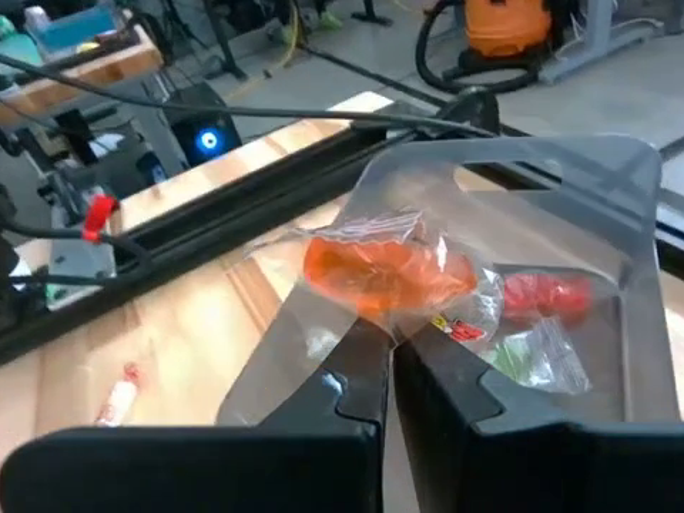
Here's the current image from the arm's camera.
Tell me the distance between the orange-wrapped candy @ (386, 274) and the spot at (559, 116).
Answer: 2235 mm
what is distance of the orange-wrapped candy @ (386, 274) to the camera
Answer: 96 mm
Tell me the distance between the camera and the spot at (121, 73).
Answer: 1185 mm
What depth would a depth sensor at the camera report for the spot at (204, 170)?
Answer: 488 mm
